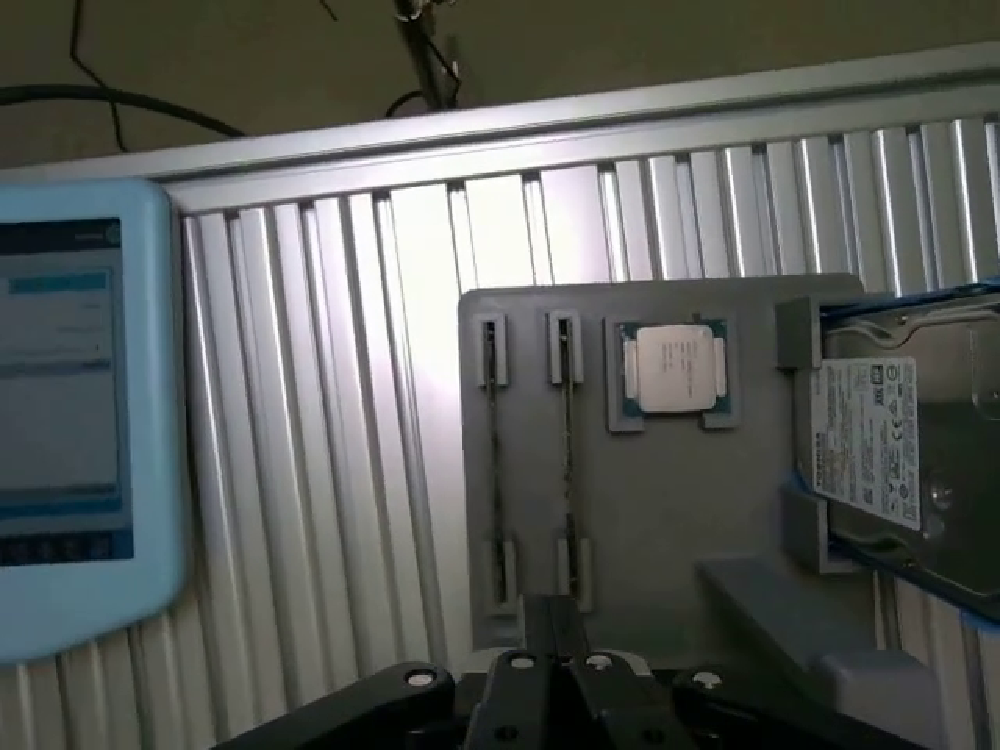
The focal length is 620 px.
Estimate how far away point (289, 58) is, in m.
1.21
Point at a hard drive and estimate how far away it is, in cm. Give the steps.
Location: (903, 389)
Opposite edges: (898, 300), (898, 574)
Size in the image = 574 - 300 = 274 px
Actual size: about 10.4 cm
Depth = focal length * actual size / size in the image = 620 * 10.4 / 274 = 23.5 cm
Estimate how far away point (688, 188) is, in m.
0.32
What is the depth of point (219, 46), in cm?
121.9
